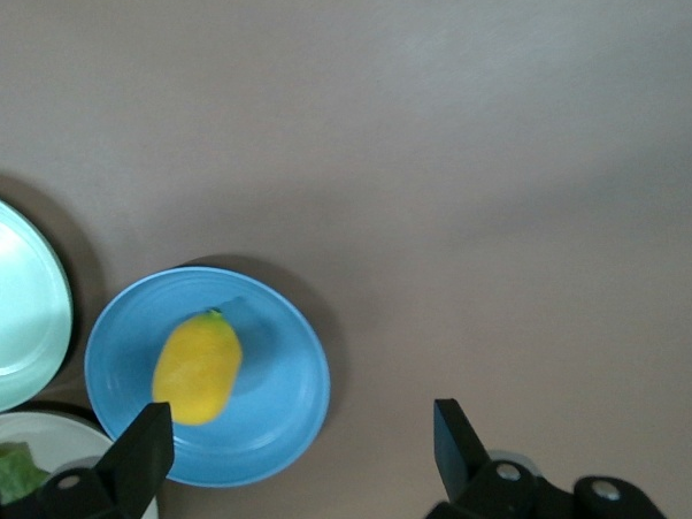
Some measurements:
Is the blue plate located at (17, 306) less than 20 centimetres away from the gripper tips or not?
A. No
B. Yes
A.
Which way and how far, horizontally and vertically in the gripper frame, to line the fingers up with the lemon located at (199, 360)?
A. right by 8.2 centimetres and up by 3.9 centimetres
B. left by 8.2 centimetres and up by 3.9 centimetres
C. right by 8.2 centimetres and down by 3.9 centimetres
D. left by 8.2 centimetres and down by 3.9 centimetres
D.
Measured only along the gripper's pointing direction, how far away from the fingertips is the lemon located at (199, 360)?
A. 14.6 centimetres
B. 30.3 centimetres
A.
